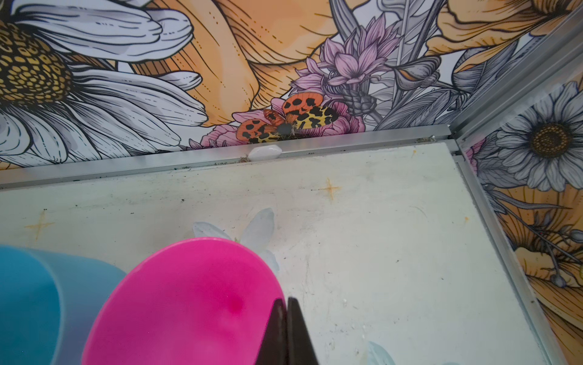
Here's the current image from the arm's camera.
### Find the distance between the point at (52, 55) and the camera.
0.177 metres.

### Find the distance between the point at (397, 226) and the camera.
0.275 metres.

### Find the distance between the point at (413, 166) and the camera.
0.307 metres.

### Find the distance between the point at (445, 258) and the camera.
0.264 metres.

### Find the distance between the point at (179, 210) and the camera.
0.270 metres.

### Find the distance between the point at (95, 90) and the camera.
0.211 metres.

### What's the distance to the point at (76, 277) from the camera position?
0.099 metres.

